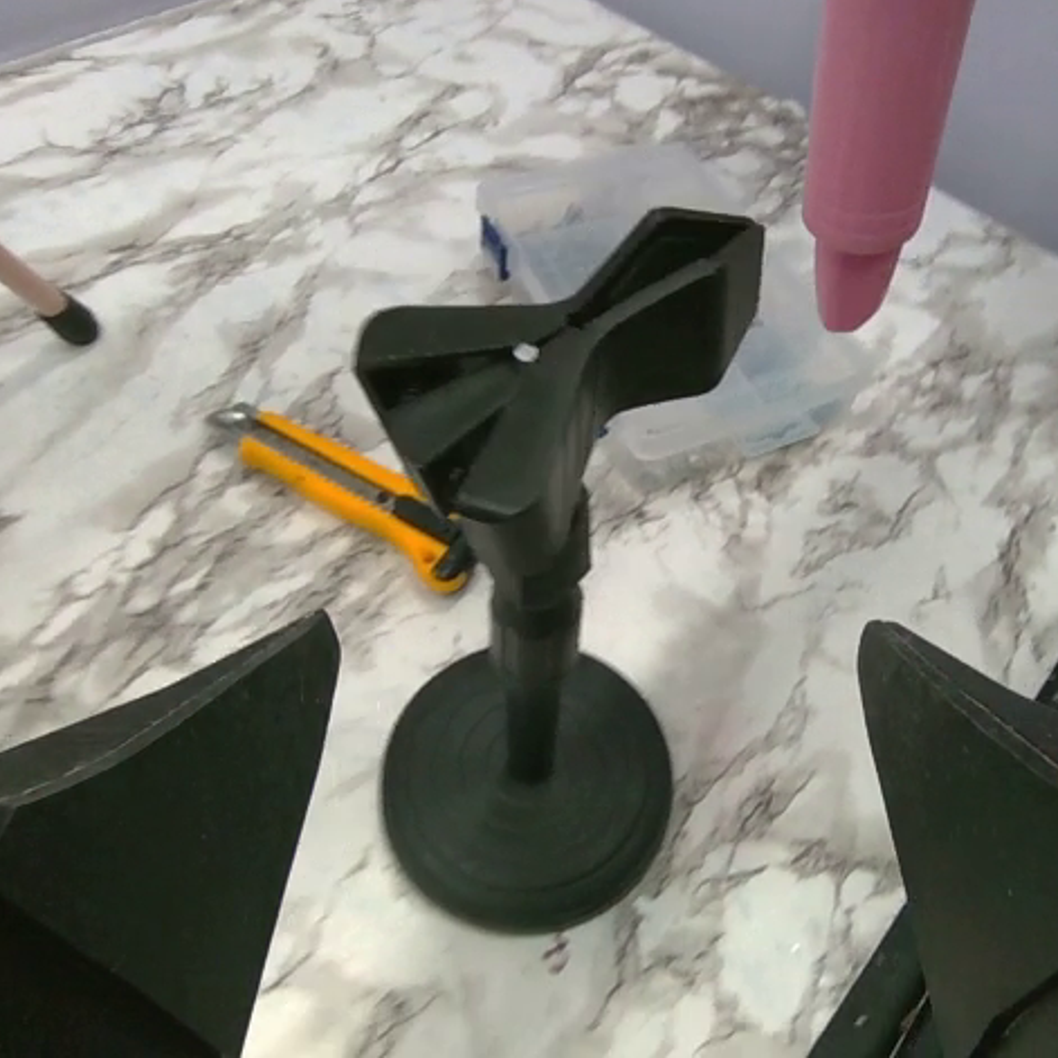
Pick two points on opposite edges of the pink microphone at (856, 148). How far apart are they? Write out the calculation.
Actual size ≈ 3.0 cm
Opposite edges: (808, 142), (933, 159)
Size in the image = √((933 − 808)² + (159 − 142)²) = 126 px
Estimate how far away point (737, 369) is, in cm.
46.4
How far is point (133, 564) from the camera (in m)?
0.370
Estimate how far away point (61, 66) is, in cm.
56.8
